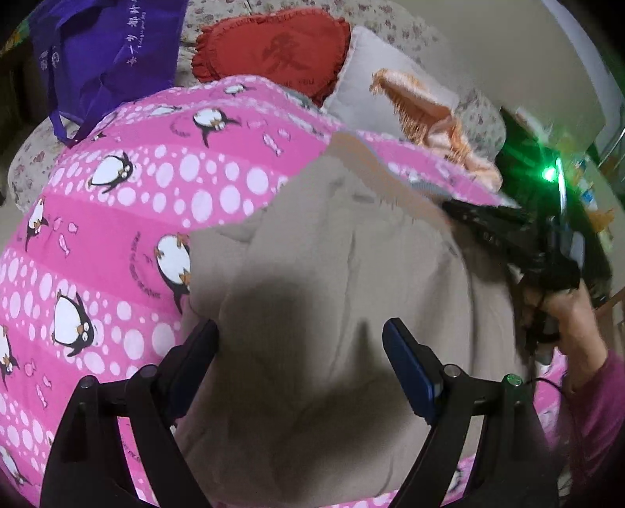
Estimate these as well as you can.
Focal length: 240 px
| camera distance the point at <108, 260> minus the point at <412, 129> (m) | -0.400 |
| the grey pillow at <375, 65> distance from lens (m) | 0.470 |
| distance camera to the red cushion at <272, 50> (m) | 0.435 |
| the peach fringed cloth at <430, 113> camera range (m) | 0.480 |
